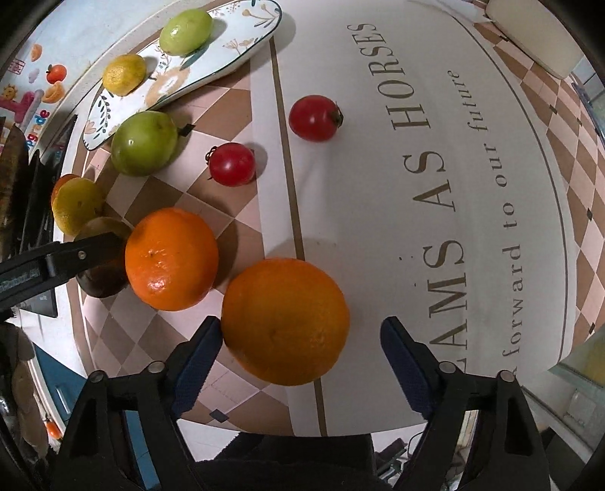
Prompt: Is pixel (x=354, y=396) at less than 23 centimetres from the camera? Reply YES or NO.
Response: YES

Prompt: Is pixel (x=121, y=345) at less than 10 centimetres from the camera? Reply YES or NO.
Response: NO

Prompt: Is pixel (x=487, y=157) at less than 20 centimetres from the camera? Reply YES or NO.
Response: YES

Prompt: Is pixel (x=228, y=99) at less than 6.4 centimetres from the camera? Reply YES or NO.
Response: NO

